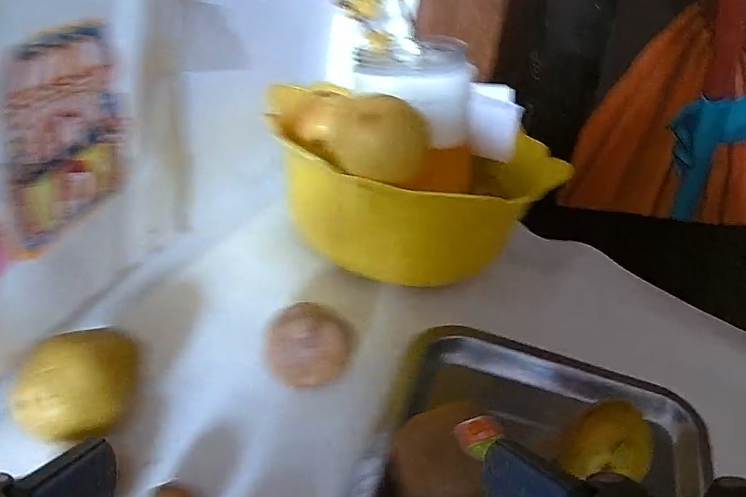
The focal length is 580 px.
In which direction, leftward or rightward from the camera, would a sideways sweep of the striped fruit at [308, 345] bring it into contact with the yellow fruit at [74, 384]?
=> leftward
If an outpainting tool extended the scene outward past the striped fruit at [308, 345], away from the yellow fruit at [74, 384], which border would grow, left or right?
=> right
